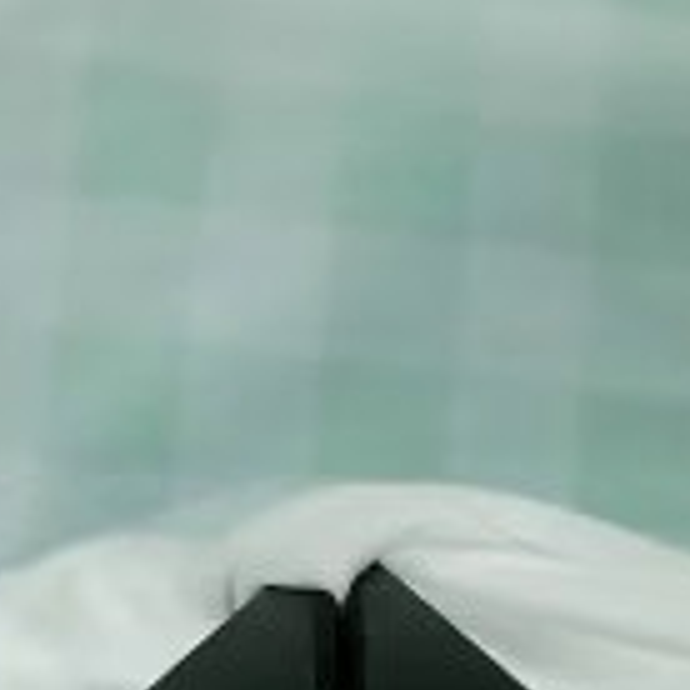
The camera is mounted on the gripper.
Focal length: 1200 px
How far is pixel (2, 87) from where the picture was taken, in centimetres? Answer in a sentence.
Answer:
The range from the camera to pixel (2, 87) is 36.4 centimetres.
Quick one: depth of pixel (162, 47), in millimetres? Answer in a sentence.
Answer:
Pixel (162, 47) lies at roughly 368 millimetres from the camera.
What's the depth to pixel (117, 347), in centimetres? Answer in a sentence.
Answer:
The estimated depth of pixel (117, 347) from the camera is 35.5 centimetres.
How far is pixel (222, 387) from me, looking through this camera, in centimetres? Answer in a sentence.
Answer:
Pixel (222, 387) sits 35.4 centimetres from the camera.
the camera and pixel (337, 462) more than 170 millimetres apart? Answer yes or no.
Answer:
yes
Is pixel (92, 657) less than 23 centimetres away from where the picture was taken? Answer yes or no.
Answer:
no
